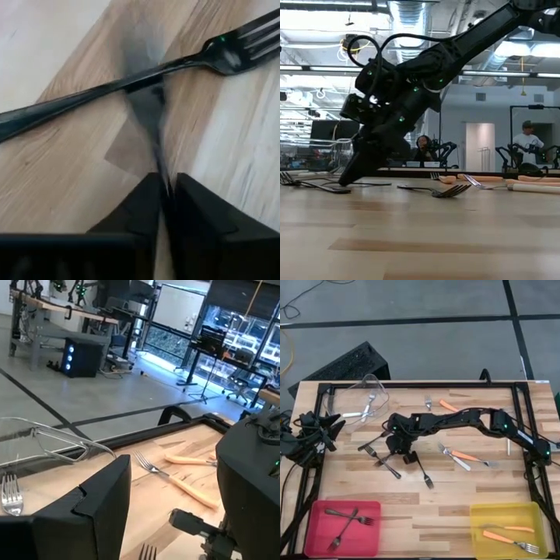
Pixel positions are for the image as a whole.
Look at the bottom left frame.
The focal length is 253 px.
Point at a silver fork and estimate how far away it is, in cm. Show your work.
Location: (11, 494)
Edge pixels: (1, 493), (21, 493)
Span in the image = 21 − 1 = 20 px
Real span ≈ 2.6 cm
Depth = focal length × real span ÷ span in the image = 253 × 2.6 ÷ 20 = 32.9 cm
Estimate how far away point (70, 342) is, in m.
3.264
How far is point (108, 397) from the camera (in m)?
3.159
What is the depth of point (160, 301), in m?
5.153
